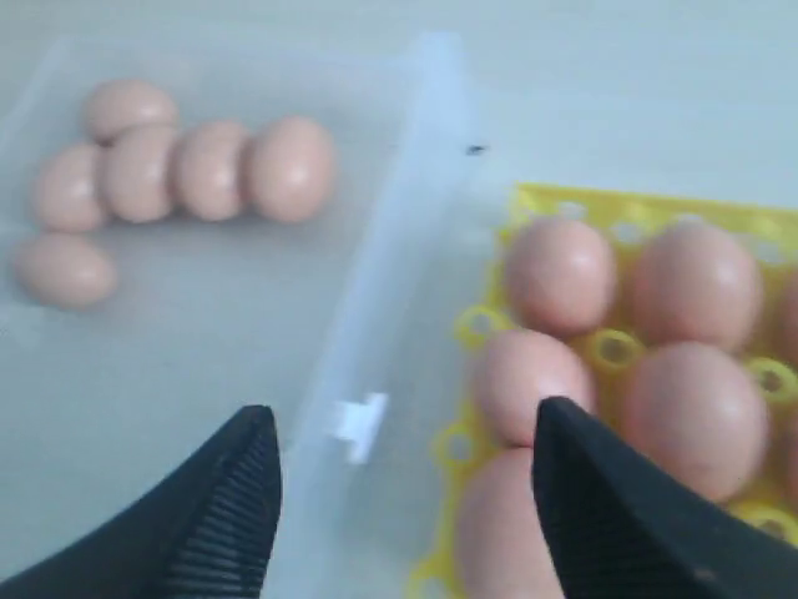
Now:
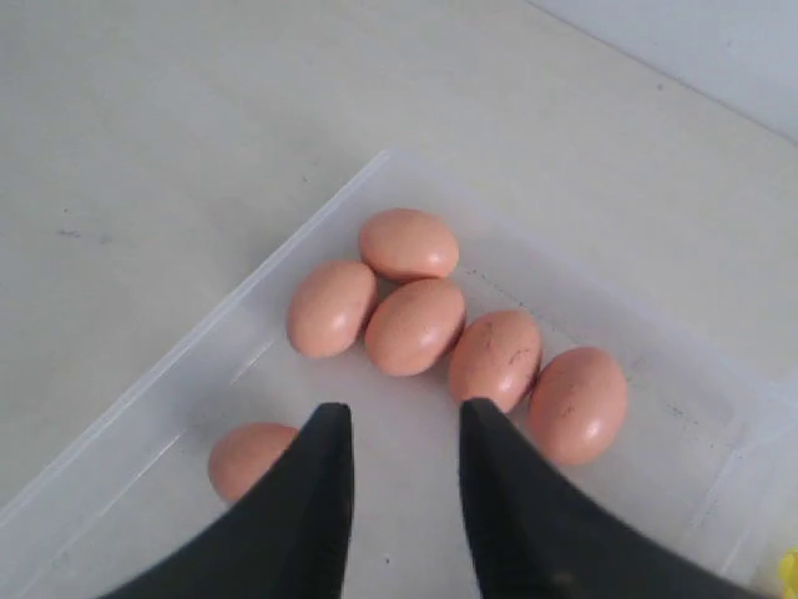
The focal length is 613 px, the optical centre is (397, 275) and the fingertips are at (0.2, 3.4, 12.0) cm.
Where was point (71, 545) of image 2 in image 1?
out of view
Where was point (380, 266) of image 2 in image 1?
[105, 138]
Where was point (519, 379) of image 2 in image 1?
[229, 167]
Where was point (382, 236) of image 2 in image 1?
[98, 115]
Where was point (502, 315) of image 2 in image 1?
[209, 124]
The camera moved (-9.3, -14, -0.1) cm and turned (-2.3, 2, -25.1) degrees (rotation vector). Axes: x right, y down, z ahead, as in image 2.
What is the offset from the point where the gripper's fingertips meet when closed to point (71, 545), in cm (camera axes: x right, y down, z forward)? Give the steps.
In image 1: out of view, so can't triangulate
Depth by eye ~ 30.7 cm
Right of the camera ~ -16.1 cm
Down from the camera ~ 13.4 cm
Offset = (right, down, depth) - fingertips = (-16.1, 13.4, 30.7) - (0.2, 3.4, 12.0) = (-16.3, 10.0, 18.7) cm
Is that point where the fingertips would close? no
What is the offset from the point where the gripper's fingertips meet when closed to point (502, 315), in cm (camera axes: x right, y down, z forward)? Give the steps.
In image 1: (209, 124)
Lens distortion: small
Without the rotation = (209, 124) rotated by (2.3, -2, 25.1) degrees = (273, 25)
Disparity in y = 25 - 315 = -290 px
Pixels from centre = 25 - 275 = -250 px
Depth = (focal length * move down - pixels from centre * move ahead) / disparity = (613 * (-14) - (-250) * (-0.1)) / (-290) = (-8582 - 25) / (-290) = -8607 / (-290) = 29.7 cm
Right of the camera = (x - centre x) * depth / focal length = (502 - 397) * 29.7 / 613 = 5.1 cm
Down from the camera = (y - centre y) * depth / focal length = (315 - 275) * 29.7 / 613 = 1.9 cm
Offset = (right, down, depth) - fingertips = (5.1, 1.9, 29.7) - (0.2, 3.4, 12.0) = (4.9, -1.5, 17.7) cm
Is that point where the fingertips would close? no
